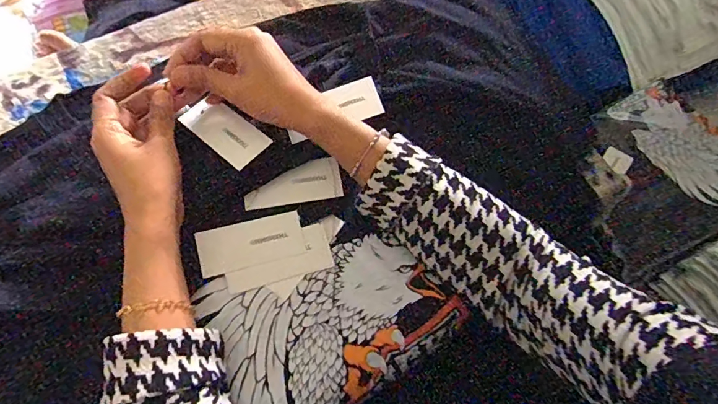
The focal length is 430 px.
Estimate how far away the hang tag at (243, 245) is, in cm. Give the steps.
Endpoints: (198, 256), (301, 232)
Physical span ≈ 9.3 cm
Span in the image = √((301 - 198)² + (256 - 232)²) = 106 px
Distance from the camera = focal length × physical span / span in the image = 430 × 9.3 / 106 = 37.7 cm
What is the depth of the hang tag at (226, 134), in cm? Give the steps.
Endpoints: (194, 105), (256, 157)
Physical span ≈ 7.3 cm
Span in the image = √((256 - 194)² + (157 - 105)²) = 81 px
Distance from the camera = focal length × physical span / span in the image = 430 × 7.3 / 81 = 38.8 cm
